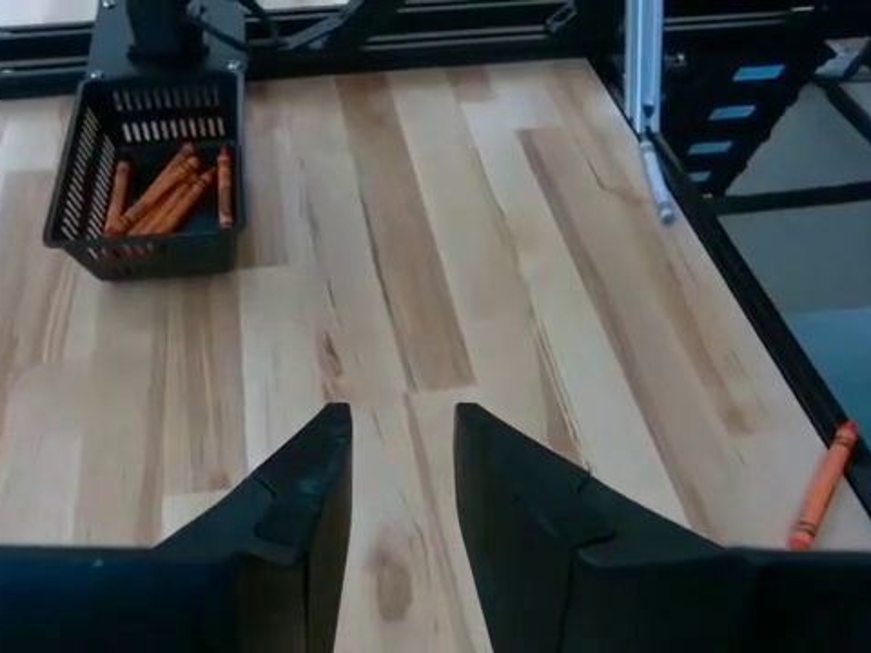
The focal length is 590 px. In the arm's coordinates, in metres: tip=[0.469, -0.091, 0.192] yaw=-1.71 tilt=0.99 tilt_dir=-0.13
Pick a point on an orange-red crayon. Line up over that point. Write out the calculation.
Orange-red crayon: pixel (828, 474)
Spot straight below the gripper: (380, 629)
Gap right in the picture ≈ 0.237 m
Gap up in the picture ≈ 0.073 m
Picture right, in the arm's axes = (cos(yaw), sin(yaw)) = (cos(-1.71), sin(-1.71)) = (-0.139, -0.990)
Picture up, in the arm's axes = (-sin(yaw), cos(yaw)) = (0.990, -0.139)
Move = gap right × picture right + gap up × picture up = 0.237 × (-0.139, -0.990) + 0.073 × (0.990, -0.139) = (0.039, -0.245) m
Target = tip + move = (0.469, -0.091) + (0.039, -0.245) = (0.508, -0.336) m
Distance to move = √(0.039² + (-0.245)²) = 0.248 m
Already lined up (within 0.02 m)? 0.248 ≥ 0.02, so no
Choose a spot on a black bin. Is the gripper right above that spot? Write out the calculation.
Black bin: pixel (142, 116)
Spot straight below the gripper: (380, 629)
Gap right in the picture ≈ -0.167 m
Gap up in the picture ≈ 0.328 m
Picture right, in the arm's axes = (cos(yaw), sin(yaw)) = (cos(-1.71), sin(-1.71)) = (-0.139, -0.990)
Picture up, in the arm's axes = (-sin(yaw), cos(yaw)) = (0.990, -0.139)
Move = gap right × picture right + gap up × picture up = -0.167 × (-0.139, -0.990) + 0.328 × (0.990, -0.139) = (0.348, 0.120) m
Target = tip + move = (0.469, -0.091) + (0.348, 0.120) = (0.817, 0.029) m
Distance to move = √(0.348² + 0.120²) = 0.368 m
Lined up (within 0.02 m)? 0.368 ≥ 0.02, so no
